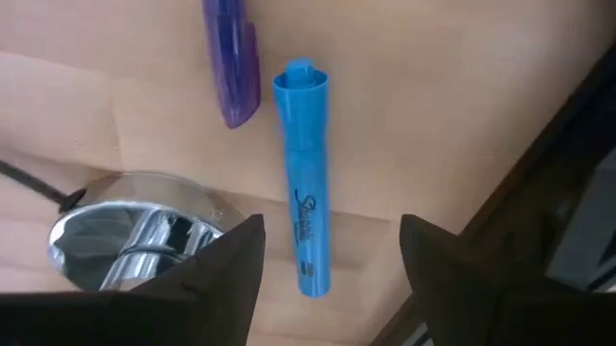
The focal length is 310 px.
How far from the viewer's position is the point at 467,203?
0.143 metres

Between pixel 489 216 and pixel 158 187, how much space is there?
0.148 m

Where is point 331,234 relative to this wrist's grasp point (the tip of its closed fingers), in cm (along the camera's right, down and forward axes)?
(0.3, 1.2, 5.0)

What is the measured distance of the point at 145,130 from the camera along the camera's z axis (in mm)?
125

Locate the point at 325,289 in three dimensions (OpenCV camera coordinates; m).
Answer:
(0.011, 0.060, 0.161)

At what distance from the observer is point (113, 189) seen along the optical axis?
0.442ft

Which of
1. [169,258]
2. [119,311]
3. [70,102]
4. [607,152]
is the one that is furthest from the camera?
[169,258]

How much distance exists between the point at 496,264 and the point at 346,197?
0.078 meters

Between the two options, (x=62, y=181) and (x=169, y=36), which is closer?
(x=169, y=36)

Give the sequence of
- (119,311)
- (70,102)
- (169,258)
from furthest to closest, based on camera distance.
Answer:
(169,258) > (70,102) > (119,311)

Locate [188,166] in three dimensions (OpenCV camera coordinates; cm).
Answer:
(-5.1, -0.4, 13.5)

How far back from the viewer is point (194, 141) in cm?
12.7

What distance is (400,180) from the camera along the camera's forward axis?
13.6 centimetres

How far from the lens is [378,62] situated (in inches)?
4.14

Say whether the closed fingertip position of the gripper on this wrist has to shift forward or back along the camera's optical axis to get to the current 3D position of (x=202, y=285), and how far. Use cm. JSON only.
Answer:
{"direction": "back", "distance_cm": 5.0}

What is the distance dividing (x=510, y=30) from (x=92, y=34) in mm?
135

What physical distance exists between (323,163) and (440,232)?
47 mm

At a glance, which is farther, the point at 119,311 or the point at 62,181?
the point at 62,181

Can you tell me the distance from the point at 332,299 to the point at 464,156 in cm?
12.2

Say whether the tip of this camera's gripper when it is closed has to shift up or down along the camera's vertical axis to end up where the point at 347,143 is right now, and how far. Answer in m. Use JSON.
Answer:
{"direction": "up", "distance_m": 0.031}

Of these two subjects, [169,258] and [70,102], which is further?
[169,258]

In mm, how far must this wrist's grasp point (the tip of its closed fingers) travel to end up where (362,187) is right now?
36

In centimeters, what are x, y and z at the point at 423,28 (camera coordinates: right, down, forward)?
(3.7, -4.7, 9.8)

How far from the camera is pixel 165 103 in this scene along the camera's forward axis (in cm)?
11.7

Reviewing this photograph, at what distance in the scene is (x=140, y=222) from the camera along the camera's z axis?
13.6 cm

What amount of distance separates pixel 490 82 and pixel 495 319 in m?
0.081

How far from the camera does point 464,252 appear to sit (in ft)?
0.249
